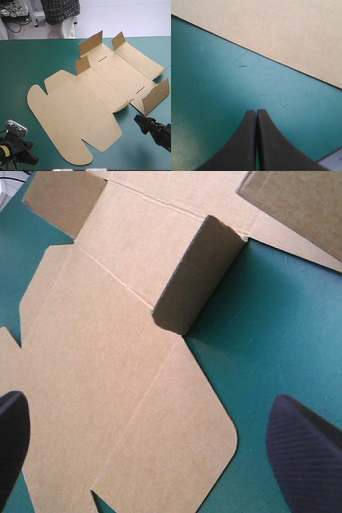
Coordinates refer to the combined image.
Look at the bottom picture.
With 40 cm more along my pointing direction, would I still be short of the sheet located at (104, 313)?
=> no
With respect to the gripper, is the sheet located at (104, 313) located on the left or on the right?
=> left
